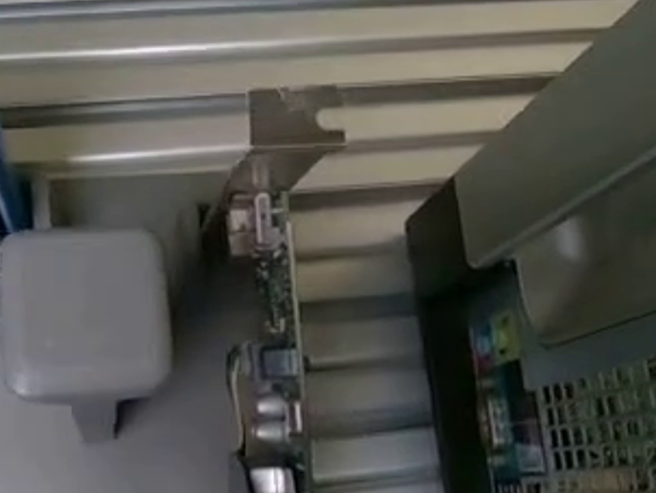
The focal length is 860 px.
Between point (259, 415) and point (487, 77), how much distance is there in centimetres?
18.5

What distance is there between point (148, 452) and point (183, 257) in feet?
0.217

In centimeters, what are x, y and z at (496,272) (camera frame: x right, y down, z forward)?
(4.9, 0.8, 26.4)

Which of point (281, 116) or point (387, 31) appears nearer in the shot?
point (281, 116)

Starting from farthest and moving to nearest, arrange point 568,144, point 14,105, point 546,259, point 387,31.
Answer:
point 387,31, point 14,105, point 546,259, point 568,144

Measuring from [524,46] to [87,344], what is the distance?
10.17 inches

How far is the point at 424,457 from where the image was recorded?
29.4cm

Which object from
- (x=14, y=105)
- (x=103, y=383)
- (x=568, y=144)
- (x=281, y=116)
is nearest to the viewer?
(x=103, y=383)

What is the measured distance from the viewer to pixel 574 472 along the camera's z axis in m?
0.231

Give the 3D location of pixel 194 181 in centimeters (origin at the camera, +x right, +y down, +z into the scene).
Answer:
(-4.6, -2.2, 29.6)

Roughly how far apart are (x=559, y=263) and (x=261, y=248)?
83mm

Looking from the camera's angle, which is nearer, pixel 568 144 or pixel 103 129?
pixel 568 144

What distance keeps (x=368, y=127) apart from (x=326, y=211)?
3.7cm

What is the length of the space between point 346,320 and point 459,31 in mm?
123

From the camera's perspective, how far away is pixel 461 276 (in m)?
0.268

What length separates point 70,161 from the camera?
0.964 feet

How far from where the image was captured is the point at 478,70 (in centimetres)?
34.2

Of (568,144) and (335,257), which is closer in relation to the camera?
(568,144)

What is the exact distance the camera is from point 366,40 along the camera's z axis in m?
0.335

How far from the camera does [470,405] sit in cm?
28.3

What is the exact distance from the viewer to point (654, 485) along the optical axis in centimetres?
20.1

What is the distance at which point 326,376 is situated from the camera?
294 millimetres

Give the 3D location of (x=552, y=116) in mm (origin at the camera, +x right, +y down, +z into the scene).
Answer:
(51, -30, 212)
